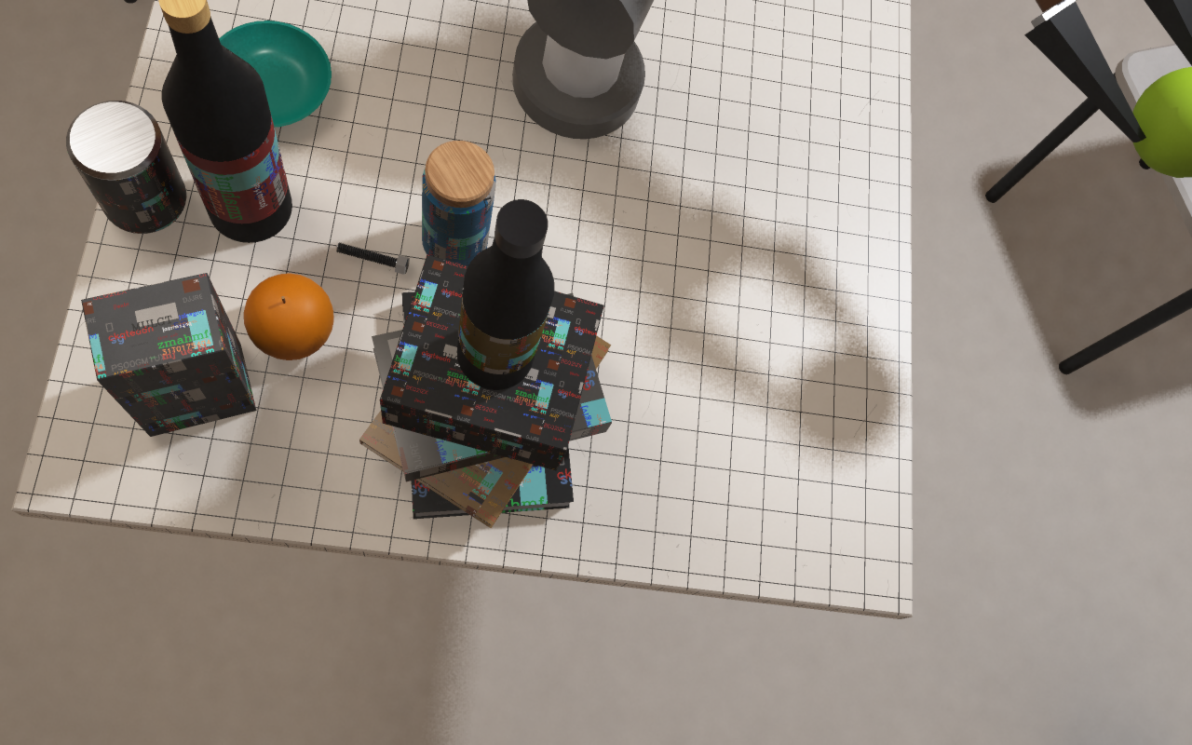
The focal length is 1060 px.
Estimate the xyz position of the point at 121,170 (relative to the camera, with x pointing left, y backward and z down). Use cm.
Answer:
(38.6, -86.2, -16.4)

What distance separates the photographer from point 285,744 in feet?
5.403

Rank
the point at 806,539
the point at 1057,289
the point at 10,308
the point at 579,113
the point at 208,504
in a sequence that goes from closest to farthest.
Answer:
the point at 208,504
the point at 806,539
the point at 579,113
the point at 10,308
the point at 1057,289

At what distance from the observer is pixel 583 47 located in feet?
3.069

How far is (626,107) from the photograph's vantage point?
3.428 ft

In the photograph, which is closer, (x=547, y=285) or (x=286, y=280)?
(x=547, y=285)

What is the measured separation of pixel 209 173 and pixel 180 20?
0.566 feet

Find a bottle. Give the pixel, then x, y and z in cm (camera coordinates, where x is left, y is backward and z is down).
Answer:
(506,300), at (5.7, -66.9, -4.6)

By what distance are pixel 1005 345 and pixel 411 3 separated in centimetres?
143.3

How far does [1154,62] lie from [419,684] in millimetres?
1576

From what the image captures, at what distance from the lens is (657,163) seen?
1.070 meters

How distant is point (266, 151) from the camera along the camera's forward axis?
861 millimetres

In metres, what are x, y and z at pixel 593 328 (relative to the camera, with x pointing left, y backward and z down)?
(0.002, -0.848, -0.035)

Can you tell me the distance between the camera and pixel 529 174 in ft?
3.422

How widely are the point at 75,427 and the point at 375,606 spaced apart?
900 mm

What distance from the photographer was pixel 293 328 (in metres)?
0.891

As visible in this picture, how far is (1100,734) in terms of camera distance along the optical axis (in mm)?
1855

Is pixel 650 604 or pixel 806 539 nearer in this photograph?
pixel 806 539
